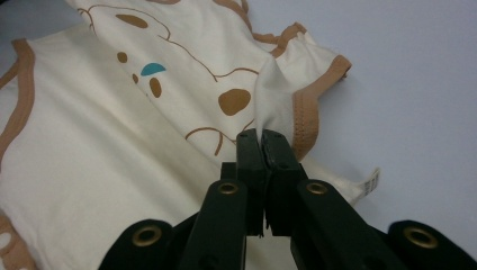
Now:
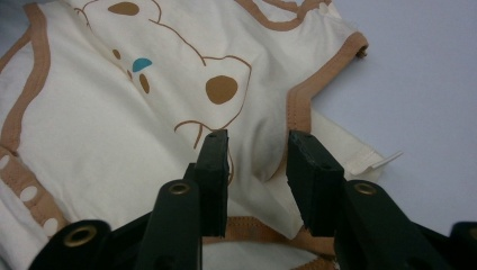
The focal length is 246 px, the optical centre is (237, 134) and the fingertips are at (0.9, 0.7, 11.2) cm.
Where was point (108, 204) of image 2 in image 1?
[81, 251]
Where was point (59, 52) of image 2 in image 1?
[42, 89]
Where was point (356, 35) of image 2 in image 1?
[339, 57]
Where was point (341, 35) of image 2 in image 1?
[326, 57]
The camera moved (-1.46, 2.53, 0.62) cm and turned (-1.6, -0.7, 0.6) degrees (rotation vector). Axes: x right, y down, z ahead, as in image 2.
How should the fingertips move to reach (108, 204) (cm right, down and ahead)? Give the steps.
Same point in image 1: (81, 251)
Lens distortion: small
Without the rotation = (81, 251) rotated by (1.6, 0.7, -0.6) degrees = (88, 243)
Shift in y = 243 − 204 = 39 px
Pixels from centre = 243 − 134 = 109 px
Depth = (focal length × move down − pixels from centre × move ahead) ÷ shift = (246 × 2.53 − 109 × 0.62) ÷ 39 = (622.38 − 67.58) ÷ 39 = 554.8 ÷ 39 = 14.2 cm
Right of the camera ≈ -7.6 cm
Down from the camera ≈ 4.1 cm
From the fingertips = (right, down, depth) − fingertips = (-7.6, 4.1, 14.2) − (0.9, 0.7, 11.2) = (-8.5, 3.4, 3.0) cm
Is that point where the fingertips would close? no
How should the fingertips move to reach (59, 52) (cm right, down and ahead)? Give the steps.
Same point in image 1: (42, 89)
Lens distortion: small
Without the rotation = (42, 89) rotated by (1.6, 0.7, -0.6) degrees = (45, 84)
Shift in y = 84 − 52 = 32 px
Pixels from centre = 84 − 134 = -50 px
Depth = (focal length × move down − pixels from centre × move ahead) ÷ shift = (246 × 2.53 − (-50) × 0.62) ÷ 32 = (622.38 − (-31)) ÷ 32 = 653.38 ÷ 32 = 20.4 cm
Right of the camera ≈ -15.0 cm
Down from the camera ≈ -6.9 cm
From the fingertips = (right, down, depth) − fingertips = (-15.0, -6.9, 20.4) − (0.9, 0.7, 11.2) = (-15.9, -7.6, 9.2) cm
Is that point where the fingertips would close? no
